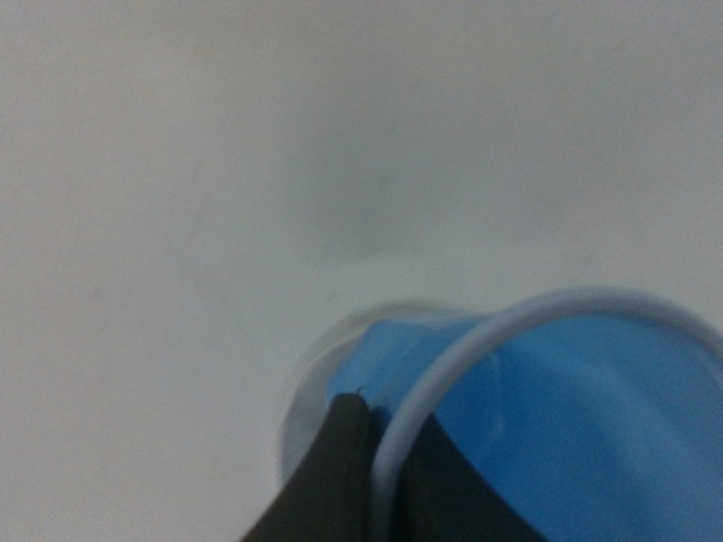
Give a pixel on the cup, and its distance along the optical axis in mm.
<583, 422>, 171 millimetres
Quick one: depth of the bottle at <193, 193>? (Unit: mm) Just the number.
Bottle not visible
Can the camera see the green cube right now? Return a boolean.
False
